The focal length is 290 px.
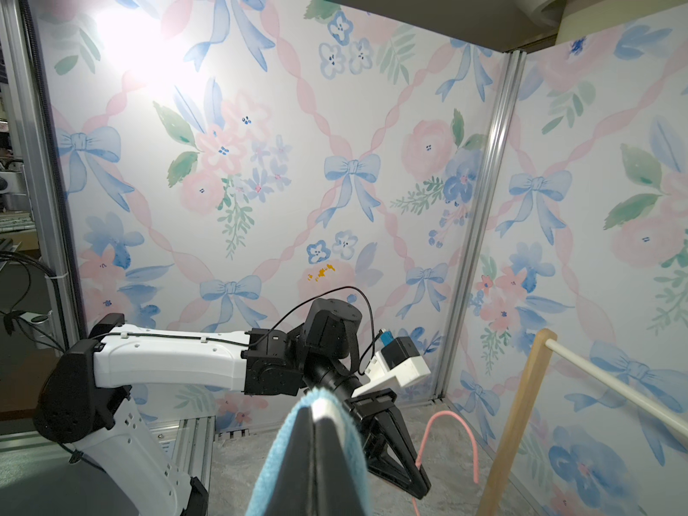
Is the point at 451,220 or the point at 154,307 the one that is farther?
the point at 451,220

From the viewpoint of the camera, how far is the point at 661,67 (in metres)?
0.537

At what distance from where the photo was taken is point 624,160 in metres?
0.581

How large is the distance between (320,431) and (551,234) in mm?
789

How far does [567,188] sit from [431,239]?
311 millimetres

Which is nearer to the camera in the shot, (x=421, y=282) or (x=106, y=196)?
(x=106, y=196)

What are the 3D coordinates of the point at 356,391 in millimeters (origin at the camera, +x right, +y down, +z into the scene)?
(13, 152, 354)

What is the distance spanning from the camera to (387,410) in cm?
35.6

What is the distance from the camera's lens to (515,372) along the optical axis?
2.551ft

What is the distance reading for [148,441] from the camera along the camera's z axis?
0.404 meters

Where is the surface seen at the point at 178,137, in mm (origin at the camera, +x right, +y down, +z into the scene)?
(-335, -227, 560)

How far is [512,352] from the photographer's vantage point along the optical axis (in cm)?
78.4

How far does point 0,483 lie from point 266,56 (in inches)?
39.17

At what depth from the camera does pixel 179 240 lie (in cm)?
61.8

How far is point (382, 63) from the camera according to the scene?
0.651 metres

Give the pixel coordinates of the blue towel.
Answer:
[281, 447]

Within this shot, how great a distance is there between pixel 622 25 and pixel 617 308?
1.625 ft

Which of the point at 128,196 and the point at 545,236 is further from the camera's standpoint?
the point at 545,236
